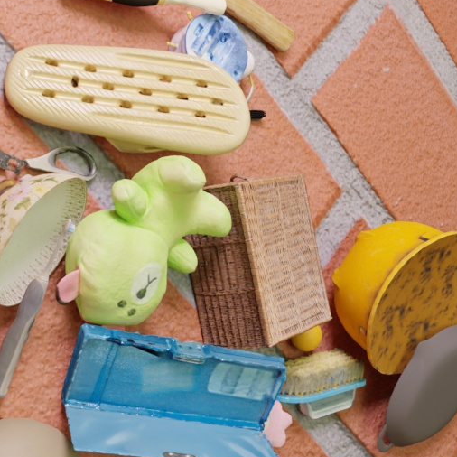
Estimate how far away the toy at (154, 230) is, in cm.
86.0
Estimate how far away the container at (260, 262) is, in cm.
96.0
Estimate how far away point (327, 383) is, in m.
1.02
